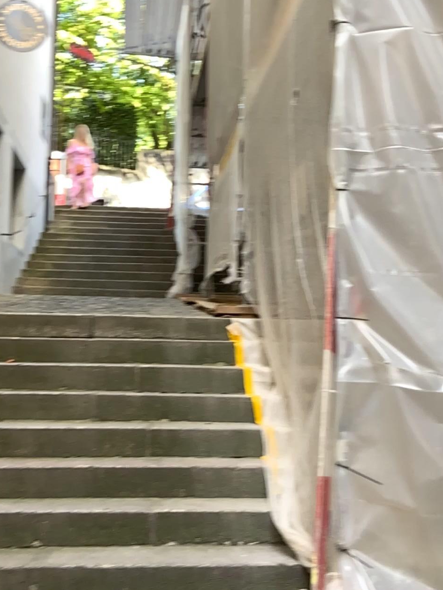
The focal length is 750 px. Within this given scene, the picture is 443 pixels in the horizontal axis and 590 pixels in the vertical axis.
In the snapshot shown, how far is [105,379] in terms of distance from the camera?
4.71 m

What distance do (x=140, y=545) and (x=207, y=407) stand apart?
1.32 meters

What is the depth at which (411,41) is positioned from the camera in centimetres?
315

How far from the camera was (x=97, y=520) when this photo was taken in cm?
343

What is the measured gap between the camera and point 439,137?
3.09 m

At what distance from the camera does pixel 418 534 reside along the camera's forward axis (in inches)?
113

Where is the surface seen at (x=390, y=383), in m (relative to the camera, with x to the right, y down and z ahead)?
(0.67, 0.35, 2.95)

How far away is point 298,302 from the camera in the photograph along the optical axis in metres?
3.79

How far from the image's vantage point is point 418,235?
305cm

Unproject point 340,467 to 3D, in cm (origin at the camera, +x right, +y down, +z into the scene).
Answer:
(48, 70, 300)

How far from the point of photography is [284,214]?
4098mm

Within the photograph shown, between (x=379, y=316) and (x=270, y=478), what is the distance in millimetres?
1173

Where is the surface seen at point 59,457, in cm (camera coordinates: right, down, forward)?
(-85, 85, 393)

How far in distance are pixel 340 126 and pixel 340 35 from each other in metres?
0.39

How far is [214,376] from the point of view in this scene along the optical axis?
15.9ft

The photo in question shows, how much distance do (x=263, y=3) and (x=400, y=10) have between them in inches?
72.4
